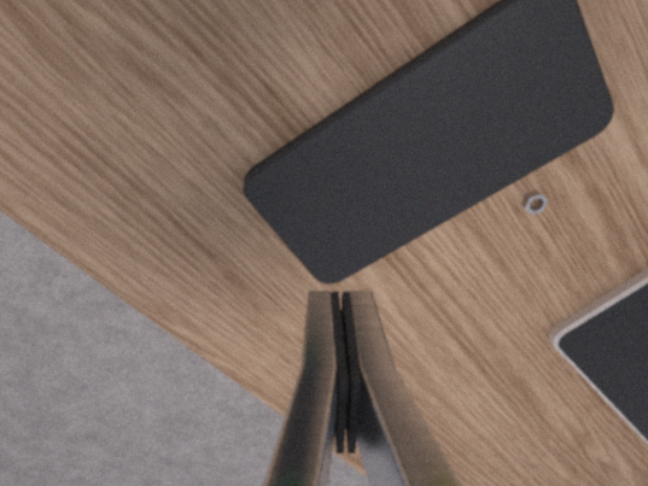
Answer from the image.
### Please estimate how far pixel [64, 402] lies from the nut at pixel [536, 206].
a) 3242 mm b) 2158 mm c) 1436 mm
c

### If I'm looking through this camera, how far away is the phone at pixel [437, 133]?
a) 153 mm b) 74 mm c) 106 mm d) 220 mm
d

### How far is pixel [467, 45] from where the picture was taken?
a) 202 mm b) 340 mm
a

